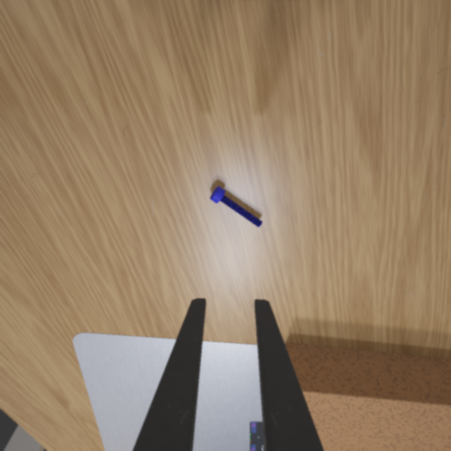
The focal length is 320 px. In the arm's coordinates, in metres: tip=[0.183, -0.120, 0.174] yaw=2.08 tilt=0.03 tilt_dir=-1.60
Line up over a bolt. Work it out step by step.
Bolt: at (234, 206)
Going straight down, the gripper lands at: (234, 197)
Error right in the picture ≈ 0.000 m
Error up in the picture ≈ -0.004 m
Picture right, in the arm's axes = (cos(yaw), sin(yaw)) = (cos(2.08), sin(2.08)) = (-0.487, 0.873)
Picture up, in the arm's axes = (-sin(yaw), cos(yaw)) = (-0.873, -0.487)
Move = error right × picture right + error up × picture up = 0.000 × (-0.487, 0.873) + (-0.004) × (-0.873, -0.487) = (0.003, 0.002) m
Goal = tip + move = (0.183, -0.120) + (0.003, 0.002) = (0.186, -0.118) m
Length of the move = √(0.003² + 0.002²) = 0.004 m
Already lined up (within 0.02 m)? 0.004 < 0.02, so yes
